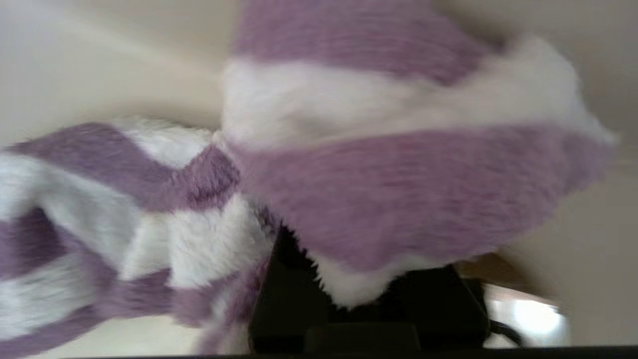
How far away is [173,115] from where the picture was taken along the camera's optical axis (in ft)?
0.574

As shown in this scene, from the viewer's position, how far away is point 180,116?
0.572ft

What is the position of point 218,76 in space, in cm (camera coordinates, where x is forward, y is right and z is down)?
(16.6, -5.3, -5.4)

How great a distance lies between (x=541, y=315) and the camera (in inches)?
5.03

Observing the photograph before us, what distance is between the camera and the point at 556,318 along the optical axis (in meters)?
0.128

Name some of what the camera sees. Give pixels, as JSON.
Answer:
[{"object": "towel", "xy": [349, 174]}]

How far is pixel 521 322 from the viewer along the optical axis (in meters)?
0.128

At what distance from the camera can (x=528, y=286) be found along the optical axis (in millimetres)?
133

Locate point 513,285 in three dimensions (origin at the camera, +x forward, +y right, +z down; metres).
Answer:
(0.134, 0.081, 0.044)

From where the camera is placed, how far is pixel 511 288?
13.1 centimetres

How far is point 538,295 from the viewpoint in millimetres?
129
